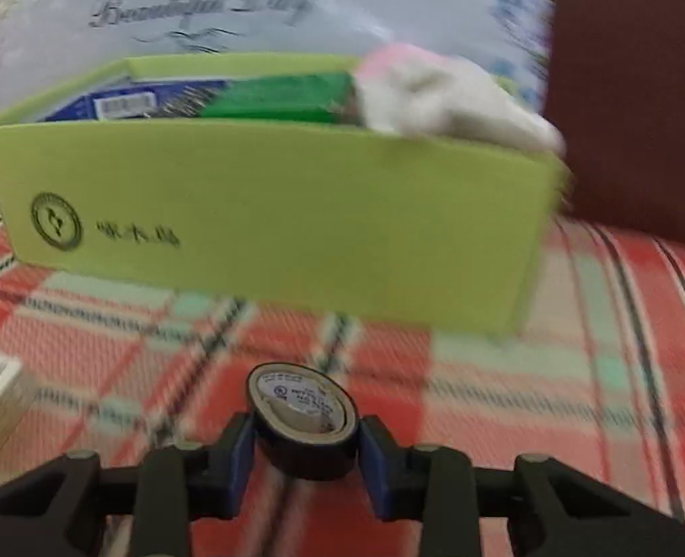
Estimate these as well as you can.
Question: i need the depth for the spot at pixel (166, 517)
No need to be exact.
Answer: 0.07 m

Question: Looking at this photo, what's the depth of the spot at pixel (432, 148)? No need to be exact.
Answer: 0.17 m

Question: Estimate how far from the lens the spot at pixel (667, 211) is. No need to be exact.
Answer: 0.32 m

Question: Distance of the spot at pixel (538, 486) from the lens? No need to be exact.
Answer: 0.08 m

